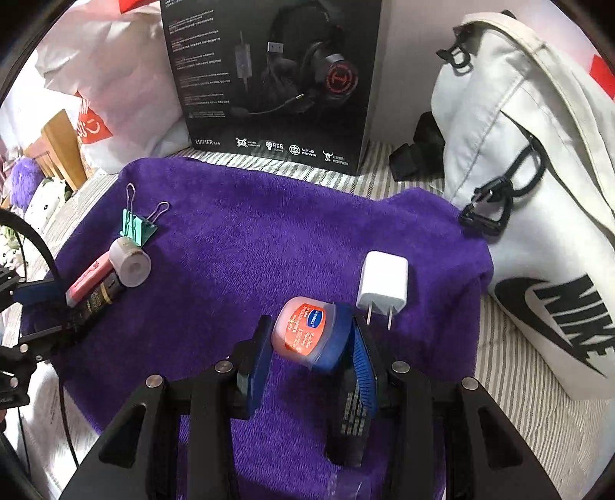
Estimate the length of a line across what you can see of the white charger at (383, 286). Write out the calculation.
Physical size ≈ 3.6 cm
Edges: (379, 313), (389, 254)
Size in pixels = sqrt((389 - 379)^2 + (313 - 254)^2) = 60 px
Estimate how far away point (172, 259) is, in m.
0.163
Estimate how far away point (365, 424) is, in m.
0.098
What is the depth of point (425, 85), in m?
0.184
